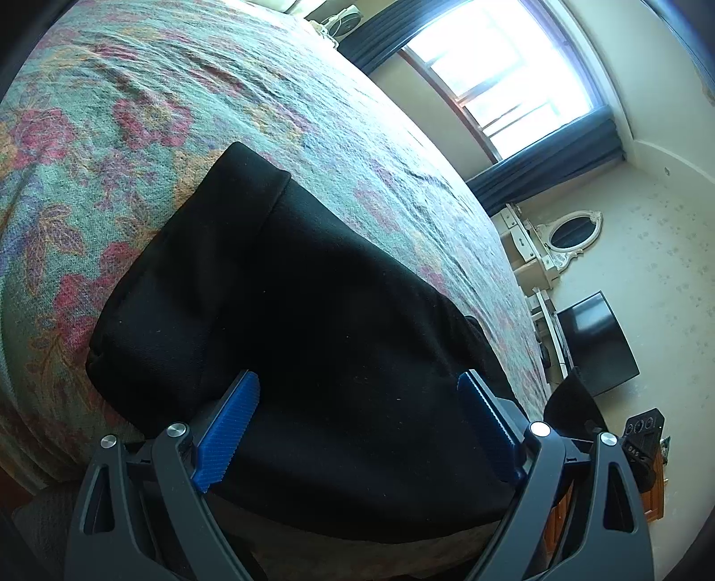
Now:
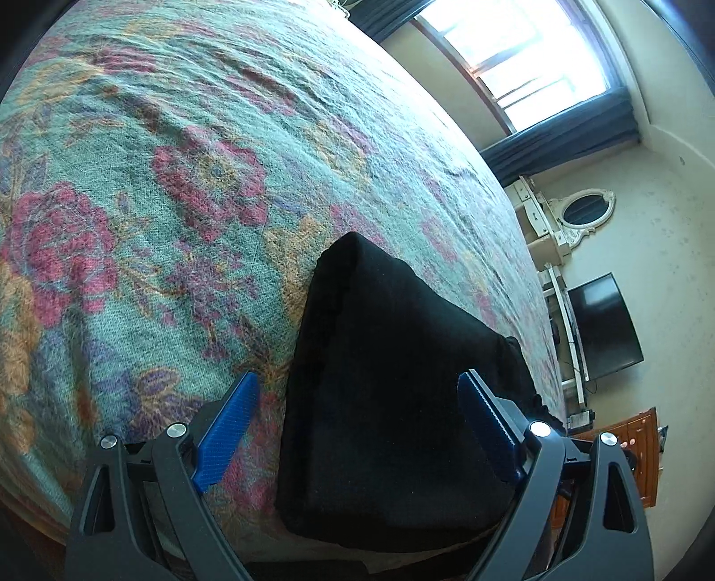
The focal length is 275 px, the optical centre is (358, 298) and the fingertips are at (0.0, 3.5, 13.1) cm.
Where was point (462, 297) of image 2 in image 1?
[398, 259]
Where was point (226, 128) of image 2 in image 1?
[174, 94]
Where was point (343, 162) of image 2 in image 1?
[275, 131]
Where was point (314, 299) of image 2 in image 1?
[197, 194]
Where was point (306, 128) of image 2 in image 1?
[247, 106]
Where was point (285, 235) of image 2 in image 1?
[193, 156]
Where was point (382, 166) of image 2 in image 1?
[320, 143]
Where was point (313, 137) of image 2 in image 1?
[251, 112]
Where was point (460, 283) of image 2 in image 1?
[398, 248]
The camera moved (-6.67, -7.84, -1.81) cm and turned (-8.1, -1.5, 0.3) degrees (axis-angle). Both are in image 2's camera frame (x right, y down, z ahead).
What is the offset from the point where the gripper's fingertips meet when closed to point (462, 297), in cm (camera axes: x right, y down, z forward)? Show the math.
In image 1: (398, 259)
Lens distortion: small
With the camera's turn undone = (398, 259) rotated by (8.1, 1.5, -0.3) degrees = (406, 218)
Parallax in y = 218 - 297 = -79 px
Pixels from centre = 218 - 298 = -80 px
Depth = (focal length × move down - pixels from centre × move ahead) / parallax = (275 × (-7.84) - (-80) × (-1.81)) / (-79) = (-2156 - 144.8) / (-79) = -2300.8 / (-79) = 29.1 cm
Right of the camera ≈ 11.7 cm
Down from the camera ≈ -0.1 cm
Offset = (right, down, depth) - fingertips = (11.7, -0.1, 29.1) - (0.0, 3.5, 13.1) = (11.7, -3.6, 16.0) cm
Between the fingers? no
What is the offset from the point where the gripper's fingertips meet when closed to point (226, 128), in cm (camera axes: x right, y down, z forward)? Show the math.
In image 1: (174, 94)
Lens distortion: too large to triangulate
Depth by eye ≈ 13.8 cm
Right of the camera ≈ -8.6 cm
Down from the camera ≈ -11.1 cm
Offset = (right, down, depth) - fingertips = (-8.6, -11.1, 13.8) - (0.0, 3.5, 13.1) = (-8.6, -14.6, 0.7) cm
Between the fingers? no
